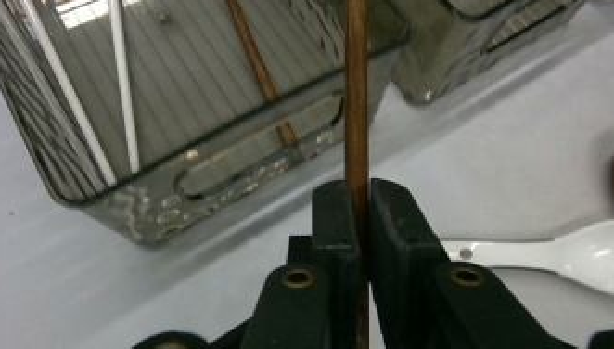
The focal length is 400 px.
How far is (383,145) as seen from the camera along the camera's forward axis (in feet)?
0.780

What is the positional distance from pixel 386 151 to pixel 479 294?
6.98 inches

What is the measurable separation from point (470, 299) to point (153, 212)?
141 mm

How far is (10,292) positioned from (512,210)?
0.869 ft

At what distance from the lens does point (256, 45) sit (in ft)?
0.848

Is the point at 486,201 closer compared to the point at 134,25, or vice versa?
the point at 486,201

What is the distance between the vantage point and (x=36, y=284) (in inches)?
7.83

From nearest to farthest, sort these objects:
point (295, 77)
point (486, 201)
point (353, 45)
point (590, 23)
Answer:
point (353, 45) < point (486, 201) < point (295, 77) < point (590, 23)

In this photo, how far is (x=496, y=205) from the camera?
0.742 ft

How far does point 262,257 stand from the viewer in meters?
0.209

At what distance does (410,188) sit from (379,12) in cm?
9.6

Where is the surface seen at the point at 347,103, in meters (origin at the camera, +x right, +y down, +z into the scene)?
(0.009, -0.016, 0.091)

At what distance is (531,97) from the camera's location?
0.842 ft

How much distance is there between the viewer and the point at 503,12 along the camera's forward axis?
0.185m

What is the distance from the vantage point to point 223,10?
0.881 ft

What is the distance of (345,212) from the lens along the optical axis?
0.277ft

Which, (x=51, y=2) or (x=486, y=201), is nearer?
(x=486, y=201)

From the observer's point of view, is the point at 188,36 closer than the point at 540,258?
No

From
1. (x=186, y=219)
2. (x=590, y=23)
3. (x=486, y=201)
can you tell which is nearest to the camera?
(x=186, y=219)

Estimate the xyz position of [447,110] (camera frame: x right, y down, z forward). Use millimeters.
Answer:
(88, -40, 249)

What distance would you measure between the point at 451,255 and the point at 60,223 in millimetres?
203

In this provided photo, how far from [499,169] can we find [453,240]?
57 millimetres

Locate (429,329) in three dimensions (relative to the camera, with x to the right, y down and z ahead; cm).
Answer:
(2.2, 2.8, 7.1)
